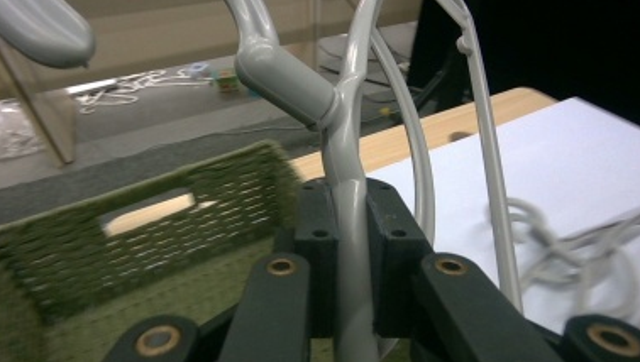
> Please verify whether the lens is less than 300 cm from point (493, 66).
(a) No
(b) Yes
(b) Yes
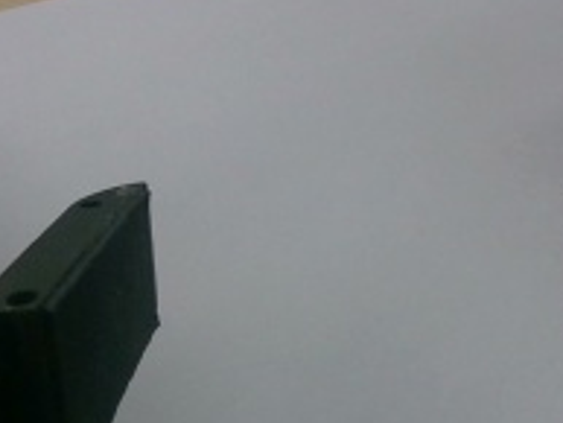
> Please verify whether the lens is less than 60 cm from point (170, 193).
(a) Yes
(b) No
(a) Yes
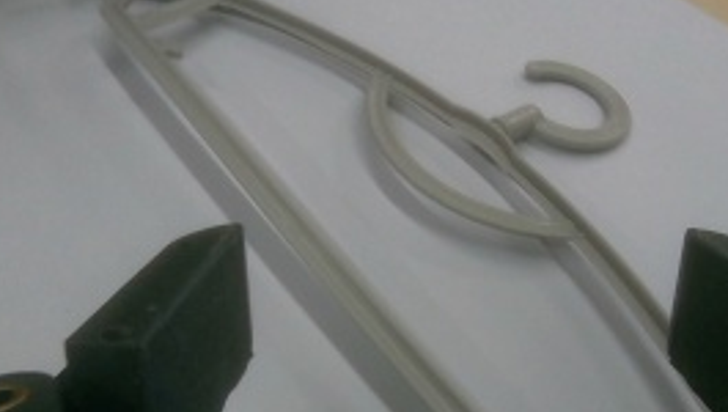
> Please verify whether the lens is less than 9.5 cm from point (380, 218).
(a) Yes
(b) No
(b) No
